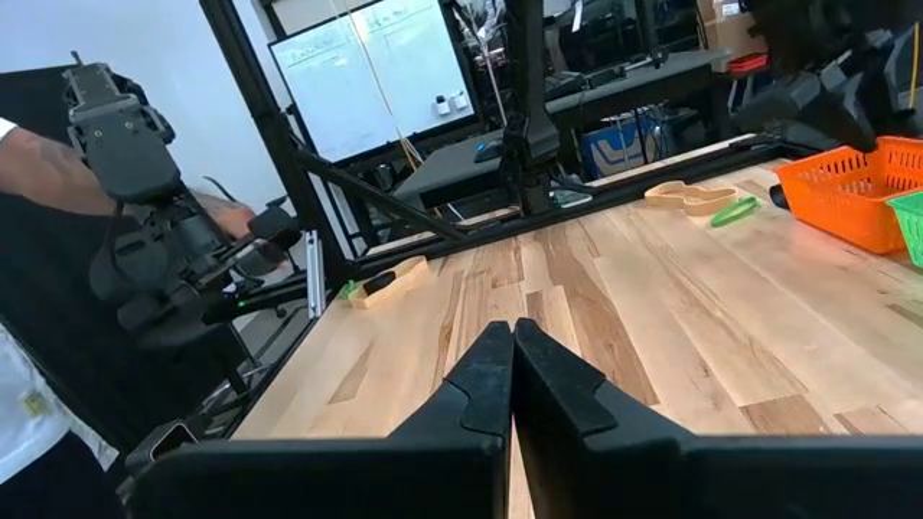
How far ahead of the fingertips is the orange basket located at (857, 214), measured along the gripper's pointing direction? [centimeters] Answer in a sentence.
In the gripper's forward direction, the gap from the tips to the orange basket located at (857, 214) measures 29.1 cm.

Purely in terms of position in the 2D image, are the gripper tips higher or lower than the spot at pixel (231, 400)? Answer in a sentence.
The gripper tips are higher in the 2D image.

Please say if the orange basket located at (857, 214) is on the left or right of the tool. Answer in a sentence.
With the gripper as reference, the orange basket located at (857, 214) sits to the right.

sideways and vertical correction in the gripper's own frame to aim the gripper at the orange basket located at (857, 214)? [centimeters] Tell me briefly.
The gripper should go 31.9 cm right and 4.6 cm down.

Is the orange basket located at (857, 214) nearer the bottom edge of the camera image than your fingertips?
No.

